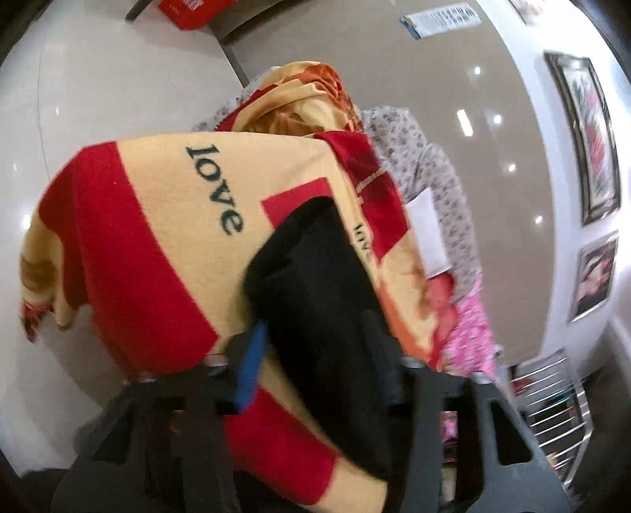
The surface at (392, 308) appears at a camera distance of 39.9cm.
Between the surface at (274, 410) and the surface at (520, 278), the object deeper in the scene is the surface at (520, 278).
The nearer to the camera, of the surface at (305, 55) and the surface at (495, 317), is the surface at (305, 55).
The estimated depth of the surface at (243, 379) from the camera is 7.0cm.
Looking through the camera, the surface at (267, 246) is about 14.3cm away.
